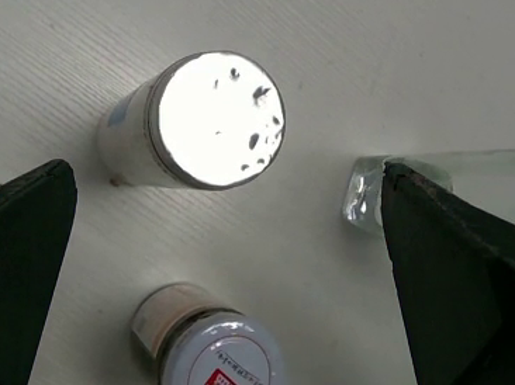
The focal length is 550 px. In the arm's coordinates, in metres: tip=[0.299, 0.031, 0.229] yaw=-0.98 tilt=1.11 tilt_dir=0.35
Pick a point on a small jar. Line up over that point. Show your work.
Small jar: pixel (217, 359)
Going straight down, the gripper lands at: (86, 189)
Offset right in the picture ≈ 0.050 m
Offset up in the picture ≈ -0.083 m
Picture right, in the arm's axes = (cos(yaw), sin(yaw)) = (cos(-0.98), sin(-0.98)) = (0.557, -0.830)
Picture up, in the arm's axes = (-sin(yaw), cos(yaw)) = (0.830, 0.557)
Move = offset right · picture right + offset up · picture up = 0.050 · (0.557, -0.830) + (-0.083) · (0.830, 0.557) = (-0.041, -0.088) m
Goal = tip + move = (0.299, 0.031) + (-0.041, -0.088) = (0.258, -0.057) m
Length of the move = √((-0.041)² + (-0.088)²) = 0.097 m
Already lined up (within 0.02 m)? 0.097 ≥ 0.02, so no
